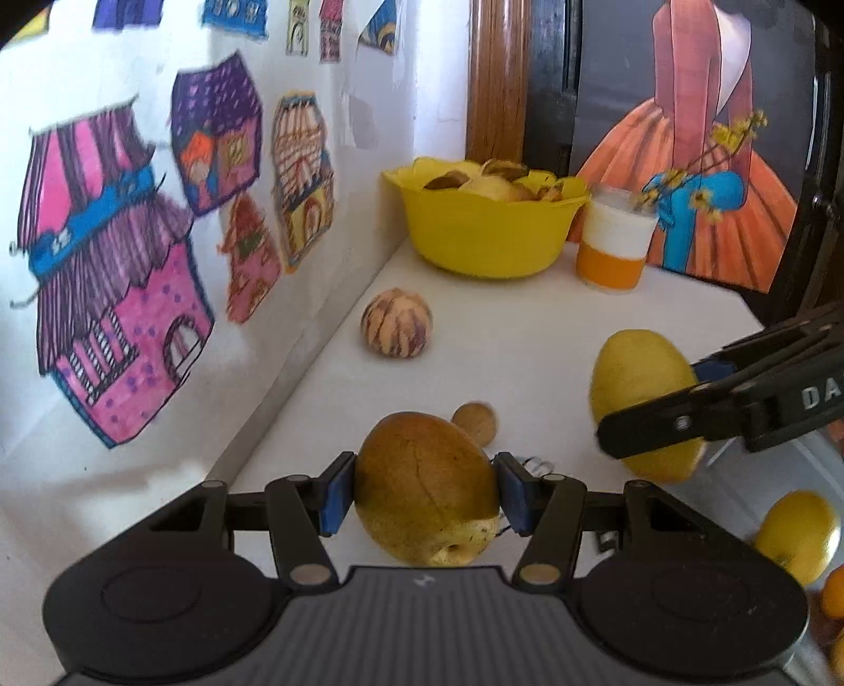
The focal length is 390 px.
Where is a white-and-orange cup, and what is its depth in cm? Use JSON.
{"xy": [616, 237], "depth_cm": 34.4}
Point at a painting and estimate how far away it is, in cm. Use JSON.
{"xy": [215, 120], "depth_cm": 11.6}
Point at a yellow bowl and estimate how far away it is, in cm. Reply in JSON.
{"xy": [470, 234], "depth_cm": 33.0}
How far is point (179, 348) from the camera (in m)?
0.130
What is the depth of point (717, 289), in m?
0.428
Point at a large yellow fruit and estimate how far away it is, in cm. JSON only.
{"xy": [426, 487], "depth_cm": 11.9}
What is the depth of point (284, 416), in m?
0.220
